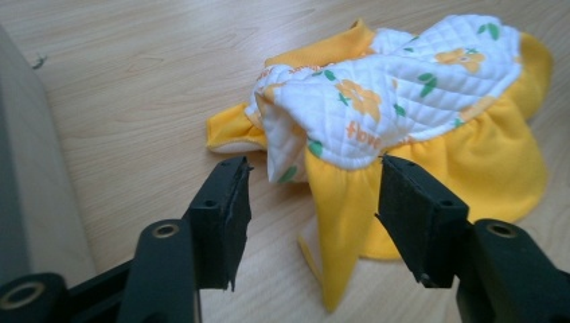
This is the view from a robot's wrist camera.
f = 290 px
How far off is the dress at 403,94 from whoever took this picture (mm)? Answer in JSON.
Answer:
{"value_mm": 179}
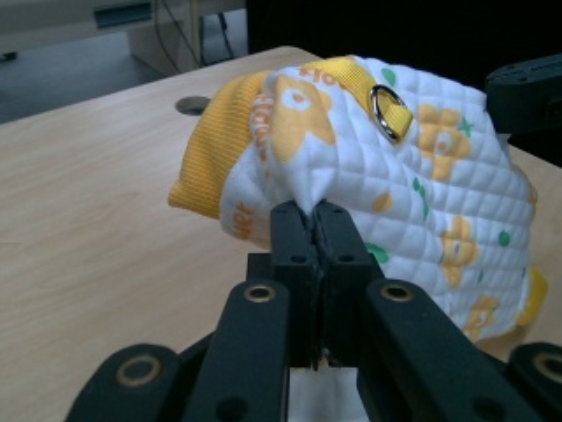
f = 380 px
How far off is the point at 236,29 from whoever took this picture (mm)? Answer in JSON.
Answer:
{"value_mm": 1852}
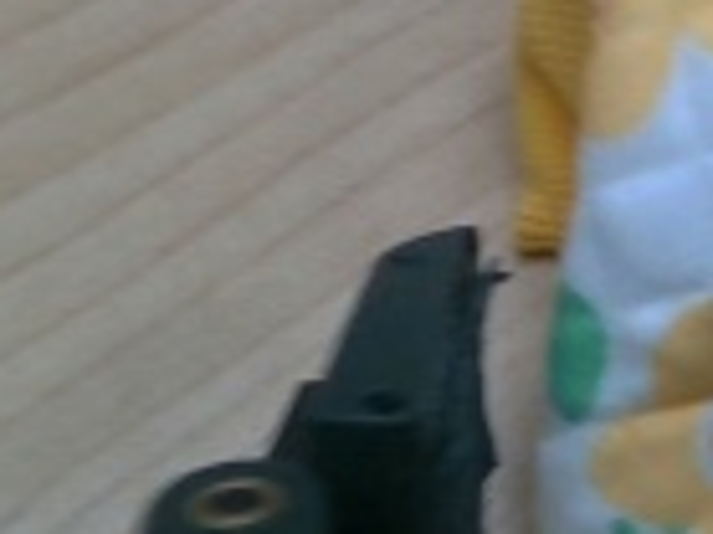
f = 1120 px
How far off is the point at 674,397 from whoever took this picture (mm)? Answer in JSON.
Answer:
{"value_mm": 105}
